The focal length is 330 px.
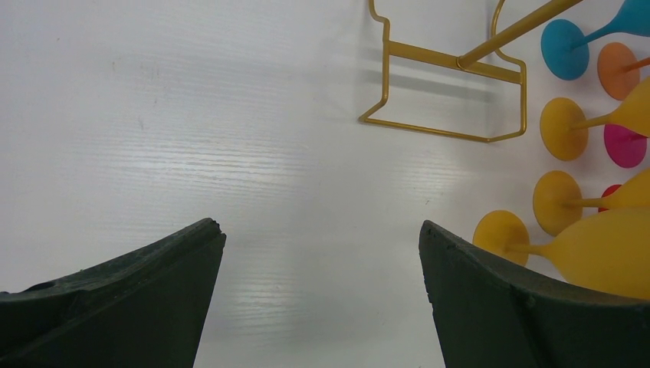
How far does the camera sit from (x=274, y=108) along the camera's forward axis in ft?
0.950

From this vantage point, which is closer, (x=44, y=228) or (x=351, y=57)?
(x=44, y=228)

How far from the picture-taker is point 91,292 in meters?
0.070

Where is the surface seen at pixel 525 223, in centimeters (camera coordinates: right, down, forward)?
(21.7, 4.0, 36.5)

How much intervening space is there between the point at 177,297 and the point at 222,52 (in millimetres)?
231

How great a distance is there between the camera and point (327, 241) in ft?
0.977

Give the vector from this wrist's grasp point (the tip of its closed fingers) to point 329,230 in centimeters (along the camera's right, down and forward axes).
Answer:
(0.5, 2.2, 14.9)

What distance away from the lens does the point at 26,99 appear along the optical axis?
237 millimetres

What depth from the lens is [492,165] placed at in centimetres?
35.6

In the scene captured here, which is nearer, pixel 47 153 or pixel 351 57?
pixel 47 153

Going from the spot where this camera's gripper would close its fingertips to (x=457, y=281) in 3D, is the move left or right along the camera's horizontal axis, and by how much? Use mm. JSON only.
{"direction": "right", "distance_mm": 44}

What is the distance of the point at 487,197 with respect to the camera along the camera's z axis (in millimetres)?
352

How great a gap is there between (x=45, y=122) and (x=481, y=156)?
38.6 cm

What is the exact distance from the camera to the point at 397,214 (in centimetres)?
31.9

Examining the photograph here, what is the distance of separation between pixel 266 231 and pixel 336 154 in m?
0.092

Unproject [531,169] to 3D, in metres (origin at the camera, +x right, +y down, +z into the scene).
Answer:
(0.228, -0.020, 0.371)

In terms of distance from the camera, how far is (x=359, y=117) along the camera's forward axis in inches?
12.30

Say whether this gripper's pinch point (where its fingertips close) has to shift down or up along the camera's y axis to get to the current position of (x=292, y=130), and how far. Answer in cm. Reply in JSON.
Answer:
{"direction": "up", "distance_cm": 6.7}

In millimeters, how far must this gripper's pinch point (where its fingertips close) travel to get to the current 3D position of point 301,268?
151

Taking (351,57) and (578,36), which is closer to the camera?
(351,57)

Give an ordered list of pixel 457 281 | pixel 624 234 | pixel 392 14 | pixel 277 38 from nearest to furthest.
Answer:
1. pixel 457 281
2. pixel 624 234
3. pixel 277 38
4. pixel 392 14

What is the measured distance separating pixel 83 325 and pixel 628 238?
0.292 m

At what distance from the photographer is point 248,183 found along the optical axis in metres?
0.280

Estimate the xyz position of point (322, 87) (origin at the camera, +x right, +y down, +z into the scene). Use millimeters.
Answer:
(-7, -92, 303)

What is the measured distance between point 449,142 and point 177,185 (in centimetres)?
26.0

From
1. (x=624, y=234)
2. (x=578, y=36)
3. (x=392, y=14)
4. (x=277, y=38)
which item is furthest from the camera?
(x=578, y=36)

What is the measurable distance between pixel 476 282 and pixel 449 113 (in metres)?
0.286
